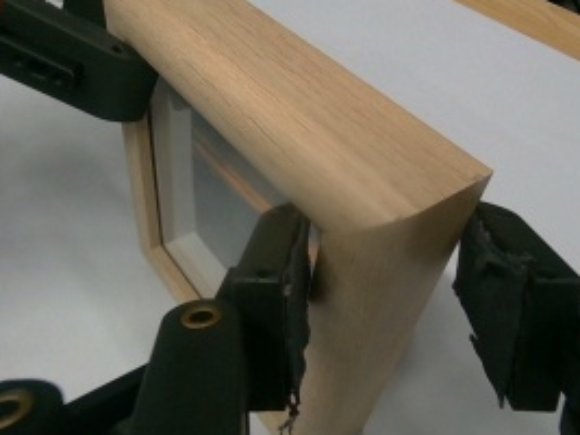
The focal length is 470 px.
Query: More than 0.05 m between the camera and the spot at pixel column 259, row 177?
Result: Yep.
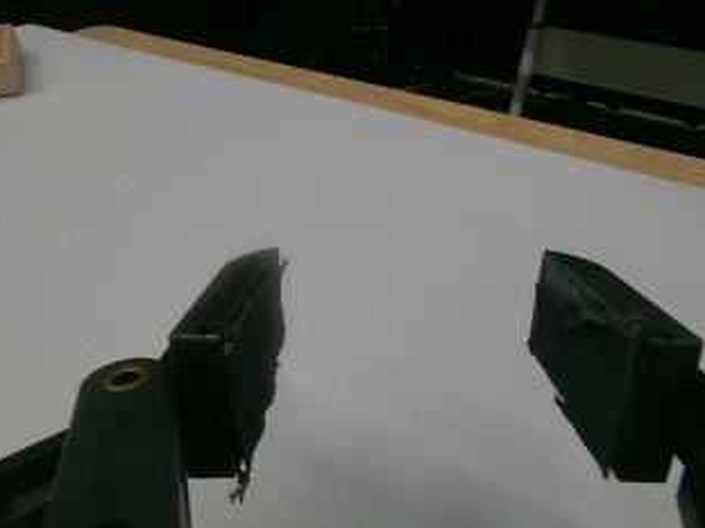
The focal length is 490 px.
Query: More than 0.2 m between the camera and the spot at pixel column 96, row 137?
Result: Yep.
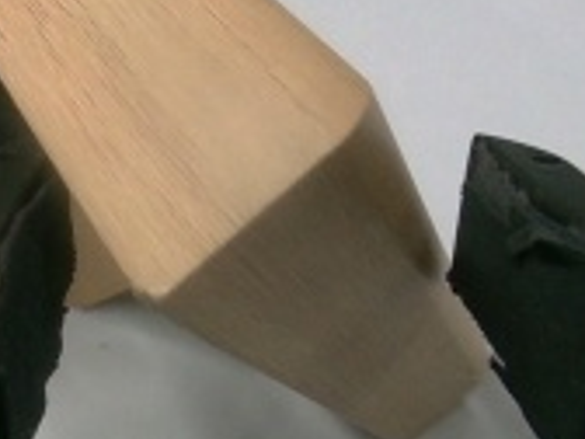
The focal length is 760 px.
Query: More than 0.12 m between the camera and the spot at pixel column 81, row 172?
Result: Nope.
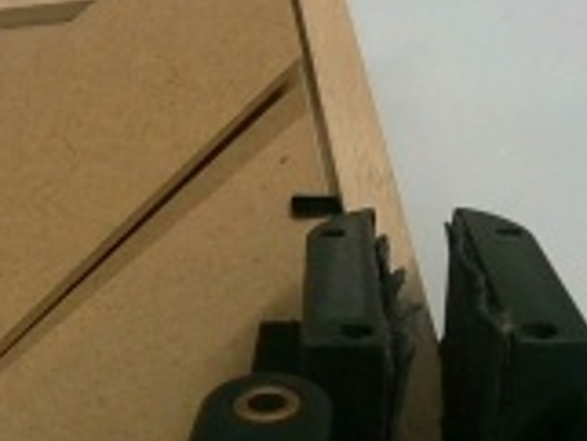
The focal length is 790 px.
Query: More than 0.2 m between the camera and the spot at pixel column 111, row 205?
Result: Nope.
